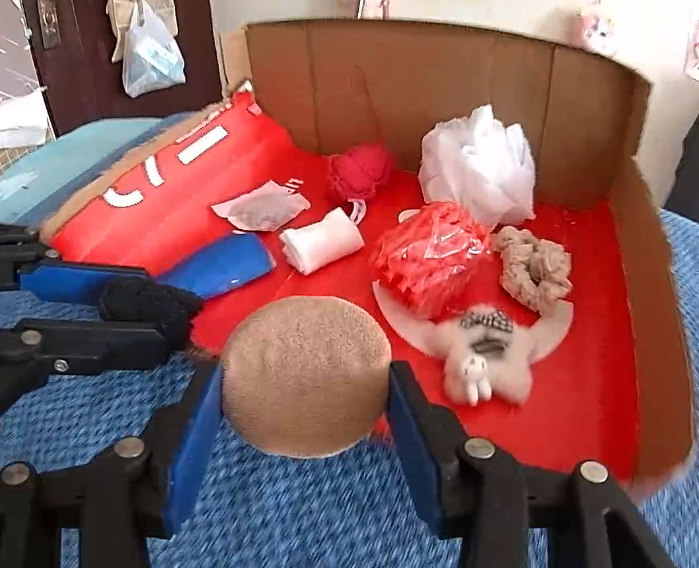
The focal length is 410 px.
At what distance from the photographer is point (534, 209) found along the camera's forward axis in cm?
31.6

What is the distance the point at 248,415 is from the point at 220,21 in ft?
5.562

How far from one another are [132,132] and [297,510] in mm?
560

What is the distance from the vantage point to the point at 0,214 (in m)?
0.359

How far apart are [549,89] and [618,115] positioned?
0.197 ft

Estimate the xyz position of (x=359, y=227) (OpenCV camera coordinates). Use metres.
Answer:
(0.008, -0.041, 0.292)

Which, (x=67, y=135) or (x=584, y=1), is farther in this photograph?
(x=584, y=1)

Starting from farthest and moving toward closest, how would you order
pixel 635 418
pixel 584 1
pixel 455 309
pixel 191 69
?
pixel 191 69 > pixel 584 1 > pixel 455 309 > pixel 635 418

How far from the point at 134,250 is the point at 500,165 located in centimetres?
26.6

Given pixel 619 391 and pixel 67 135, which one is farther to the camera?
pixel 67 135

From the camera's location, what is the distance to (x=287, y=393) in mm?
111

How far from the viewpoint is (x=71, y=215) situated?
0.224 m

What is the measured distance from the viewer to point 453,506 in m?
0.070

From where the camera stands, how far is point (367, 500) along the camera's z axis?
0.521 ft

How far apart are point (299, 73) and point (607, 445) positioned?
36.8cm

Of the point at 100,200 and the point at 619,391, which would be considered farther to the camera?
the point at 100,200

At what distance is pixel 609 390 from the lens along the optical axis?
175mm

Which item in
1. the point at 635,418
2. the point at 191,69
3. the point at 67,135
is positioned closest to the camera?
the point at 635,418

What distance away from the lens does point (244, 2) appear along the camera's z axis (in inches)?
48.56

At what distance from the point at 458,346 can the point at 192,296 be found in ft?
0.423

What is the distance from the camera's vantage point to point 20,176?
0.432 metres

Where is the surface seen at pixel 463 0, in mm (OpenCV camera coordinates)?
(374, -847, 975)

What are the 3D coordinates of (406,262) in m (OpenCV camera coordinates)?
(0.029, -0.011, 0.201)
